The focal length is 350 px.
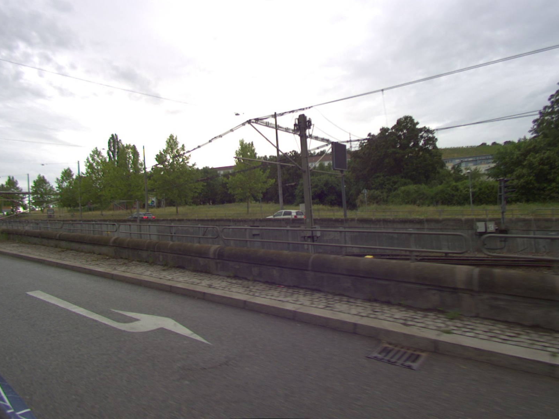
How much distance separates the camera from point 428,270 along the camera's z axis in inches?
549

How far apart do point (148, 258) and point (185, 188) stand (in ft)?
160

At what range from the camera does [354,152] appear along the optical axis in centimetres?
5302

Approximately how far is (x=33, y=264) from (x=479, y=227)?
19420 millimetres

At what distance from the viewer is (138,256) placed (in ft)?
31.3

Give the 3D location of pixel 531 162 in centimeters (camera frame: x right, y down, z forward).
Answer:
(2573, -468, 3615)

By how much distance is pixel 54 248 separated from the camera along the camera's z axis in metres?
13.4

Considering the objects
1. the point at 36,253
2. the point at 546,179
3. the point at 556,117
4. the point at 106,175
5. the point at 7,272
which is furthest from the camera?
the point at 106,175

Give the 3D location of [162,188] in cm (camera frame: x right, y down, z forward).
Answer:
(-1832, -322, 5423)

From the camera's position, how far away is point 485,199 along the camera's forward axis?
127 feet

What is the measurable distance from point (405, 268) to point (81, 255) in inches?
484

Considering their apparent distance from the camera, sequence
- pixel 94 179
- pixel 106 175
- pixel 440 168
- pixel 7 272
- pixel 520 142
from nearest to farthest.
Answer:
pixel 7 272, pixel 520 142, pixel 440 168, pixel 106 175, pixel 94 179

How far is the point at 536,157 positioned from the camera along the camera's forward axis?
37.0 meters

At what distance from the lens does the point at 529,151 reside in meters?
37.8

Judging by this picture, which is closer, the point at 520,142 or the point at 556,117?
the point at 520,142

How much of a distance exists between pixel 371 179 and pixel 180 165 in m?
28.9

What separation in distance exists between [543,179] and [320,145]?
2933 cm

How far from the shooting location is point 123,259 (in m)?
9.85

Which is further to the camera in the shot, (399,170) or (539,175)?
(399,170)

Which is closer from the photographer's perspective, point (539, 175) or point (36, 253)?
point (36, 253)

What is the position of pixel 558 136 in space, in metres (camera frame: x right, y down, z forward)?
(29.04, -7.40, 37.01)

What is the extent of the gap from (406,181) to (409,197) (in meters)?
4.56

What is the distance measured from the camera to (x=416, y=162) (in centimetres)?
4716
